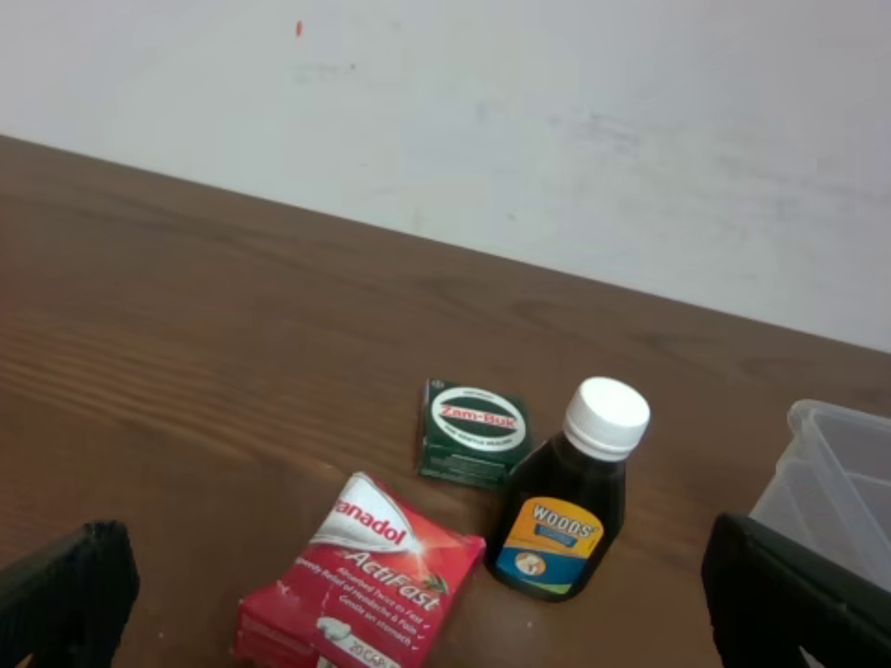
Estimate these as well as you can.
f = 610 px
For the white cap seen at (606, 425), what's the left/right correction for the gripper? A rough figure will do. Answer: 0.08 m to the right
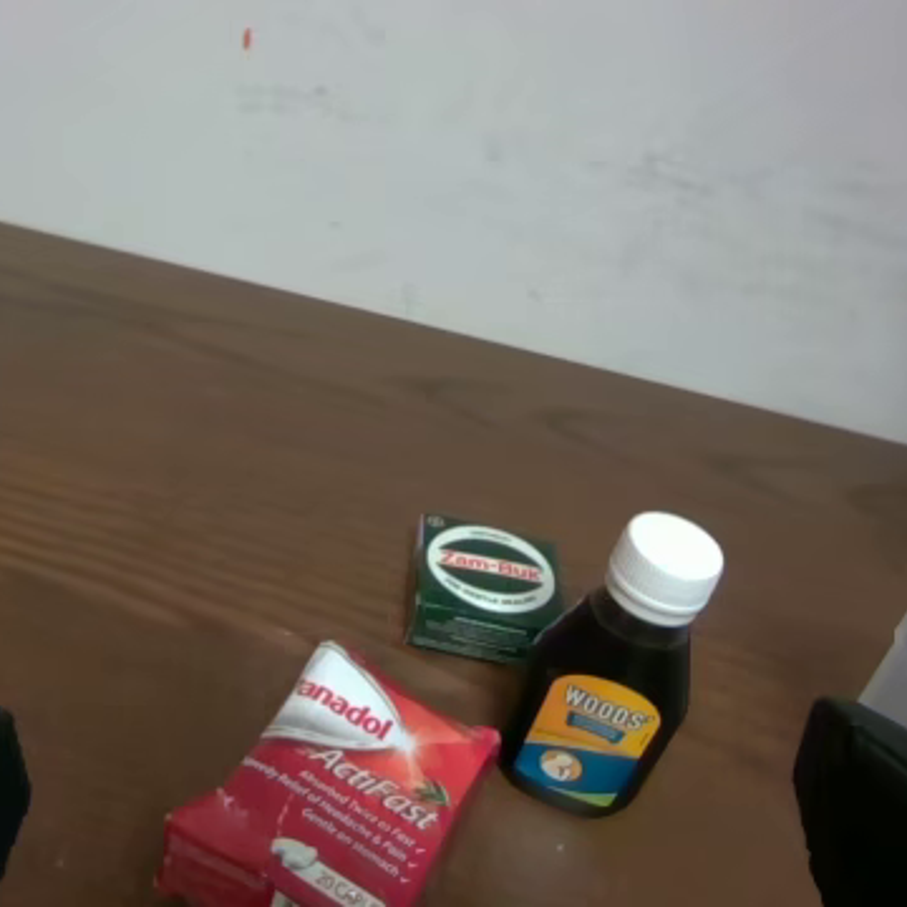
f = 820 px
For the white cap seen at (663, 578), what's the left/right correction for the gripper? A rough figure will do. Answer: 0.08 m to the right
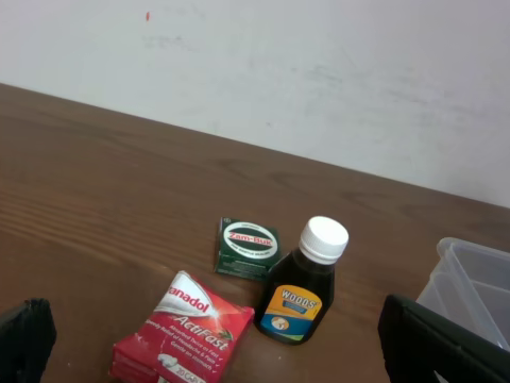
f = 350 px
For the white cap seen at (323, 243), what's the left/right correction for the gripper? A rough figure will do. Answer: 0.08 m to the right
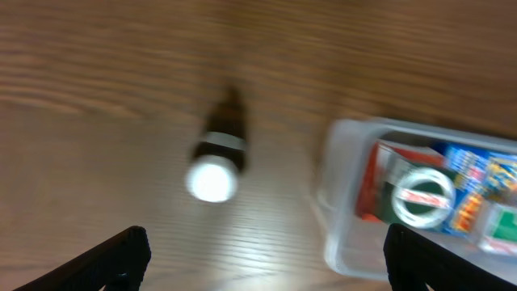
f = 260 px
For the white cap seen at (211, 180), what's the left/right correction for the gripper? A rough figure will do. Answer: 0.03 m to the left
